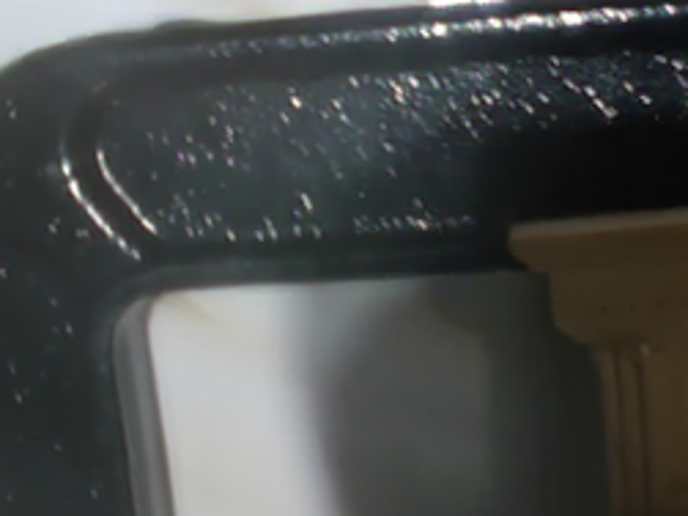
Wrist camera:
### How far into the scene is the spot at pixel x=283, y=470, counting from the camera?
24.6 cm.

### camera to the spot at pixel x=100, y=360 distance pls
23.0 cm.

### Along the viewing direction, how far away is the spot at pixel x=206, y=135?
22.0 cm.

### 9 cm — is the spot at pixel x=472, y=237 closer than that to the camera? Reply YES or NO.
NO.

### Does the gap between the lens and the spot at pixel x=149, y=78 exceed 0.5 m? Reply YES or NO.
NO.

